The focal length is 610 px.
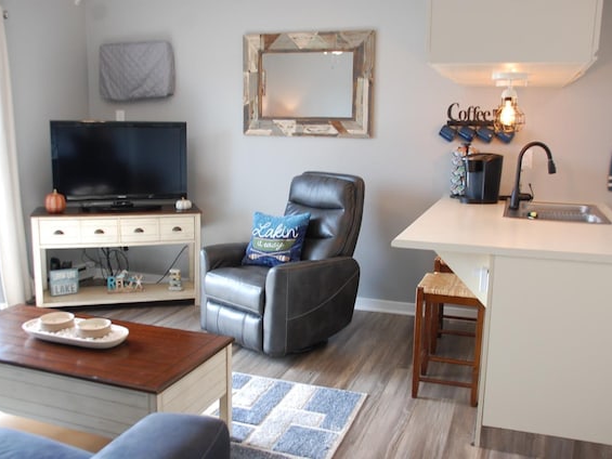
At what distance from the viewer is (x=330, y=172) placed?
409 cm

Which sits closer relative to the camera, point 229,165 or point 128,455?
point 128,455

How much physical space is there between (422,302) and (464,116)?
5.06 feet

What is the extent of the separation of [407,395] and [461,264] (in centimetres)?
78

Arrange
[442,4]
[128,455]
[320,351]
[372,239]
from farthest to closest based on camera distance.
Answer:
[372,239], [320,351], [442,4], [128,455]

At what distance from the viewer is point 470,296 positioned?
2809 millimetres

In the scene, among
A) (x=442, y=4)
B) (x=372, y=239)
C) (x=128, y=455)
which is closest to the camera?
(x=128, y=455)

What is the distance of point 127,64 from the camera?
15.0ft

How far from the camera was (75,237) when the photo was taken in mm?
4030

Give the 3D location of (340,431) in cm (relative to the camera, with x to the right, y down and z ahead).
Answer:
(15, 85, 257)

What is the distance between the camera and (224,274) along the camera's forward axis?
344 centimetres

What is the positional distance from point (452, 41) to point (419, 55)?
1.18 metres

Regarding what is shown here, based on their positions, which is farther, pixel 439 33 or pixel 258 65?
pixel 258 65

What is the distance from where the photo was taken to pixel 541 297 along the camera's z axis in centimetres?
226

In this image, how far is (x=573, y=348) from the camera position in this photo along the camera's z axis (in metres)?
2.25

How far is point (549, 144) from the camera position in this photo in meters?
3.75

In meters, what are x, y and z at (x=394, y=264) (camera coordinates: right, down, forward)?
(0.61, 0.24, 4.20)

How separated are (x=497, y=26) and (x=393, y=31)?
4.40ft

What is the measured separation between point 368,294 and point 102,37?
285 centimetres

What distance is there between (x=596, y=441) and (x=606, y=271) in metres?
0.66

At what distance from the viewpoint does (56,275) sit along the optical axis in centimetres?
415

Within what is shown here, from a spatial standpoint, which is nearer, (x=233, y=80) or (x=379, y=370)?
(x=379, y=370)

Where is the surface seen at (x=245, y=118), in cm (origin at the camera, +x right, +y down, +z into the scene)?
(-44, -80, 438)
